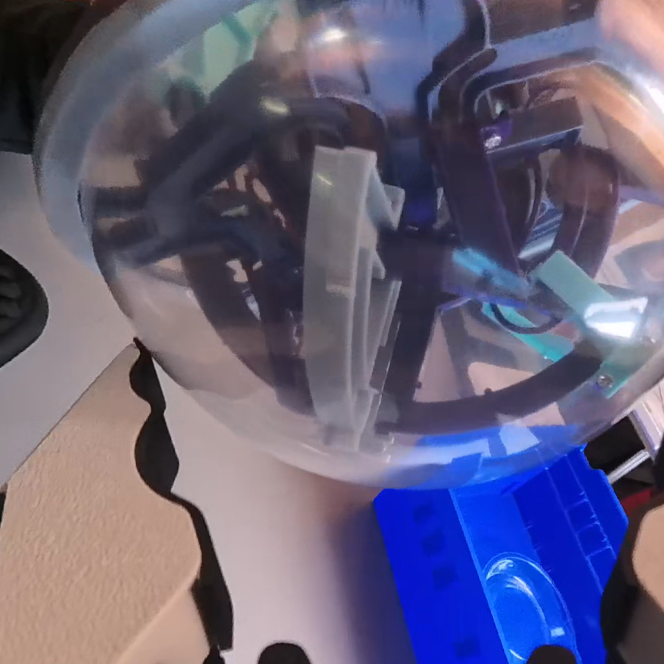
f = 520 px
(1) how far is it the maze ball @ 406,190 to the blue plastic tray @ 506,579
Measure in centimeters.
Solution: 45.2
(2) How much farther from the viewer is the blue plastic tray @ 506,579 than the maze ball @ 406,190 (centimeters)?
Solution: 34.7
(3) depth from camera for the spot at pixel 579,186
Measure in centimeters.
Solution: 8.6
(4) Between the spot at pixel 579,252 and the spot at pixel 579,186, what's the distance (centimeters)?
Solution: 1.1
